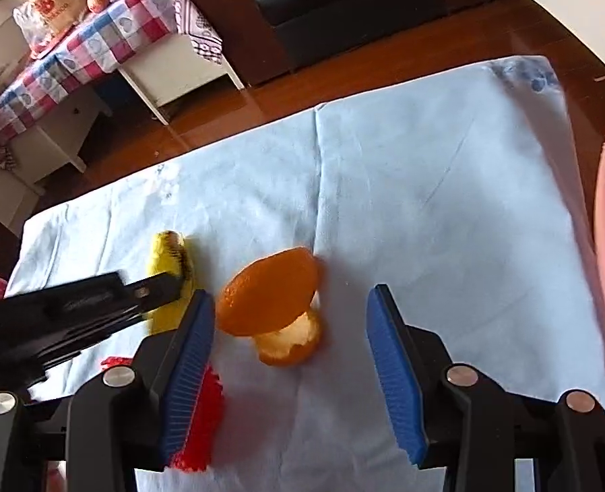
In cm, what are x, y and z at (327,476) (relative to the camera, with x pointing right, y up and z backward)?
(1.2, -10.5, -16.8)

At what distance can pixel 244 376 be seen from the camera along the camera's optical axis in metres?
0.22

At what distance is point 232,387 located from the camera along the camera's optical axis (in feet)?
0.71

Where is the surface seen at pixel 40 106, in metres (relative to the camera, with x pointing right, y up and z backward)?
(-1.083, 0.540, -1.391)

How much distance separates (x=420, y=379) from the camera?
83 millimetres

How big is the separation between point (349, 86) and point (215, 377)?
1106 mm

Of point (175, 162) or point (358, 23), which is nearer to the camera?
point (175, 162)

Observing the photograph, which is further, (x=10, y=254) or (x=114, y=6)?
(x=114, y=6)

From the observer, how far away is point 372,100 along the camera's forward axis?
0.27 m

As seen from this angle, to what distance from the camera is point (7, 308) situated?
0.13 m

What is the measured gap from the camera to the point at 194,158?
0.33 m

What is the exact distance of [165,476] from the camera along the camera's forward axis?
0.20 m

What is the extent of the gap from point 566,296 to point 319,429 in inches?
4.96

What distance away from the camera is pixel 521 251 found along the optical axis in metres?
0.18

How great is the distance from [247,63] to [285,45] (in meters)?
0.16

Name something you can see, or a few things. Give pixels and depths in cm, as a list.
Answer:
- orange peel (271,306): 20.3 cm
- yellow wrapper (164,251): 26.9 cm
- checkered side table (100,37): 119.0 cm

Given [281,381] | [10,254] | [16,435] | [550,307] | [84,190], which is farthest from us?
[84,190]

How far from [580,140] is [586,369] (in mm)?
810
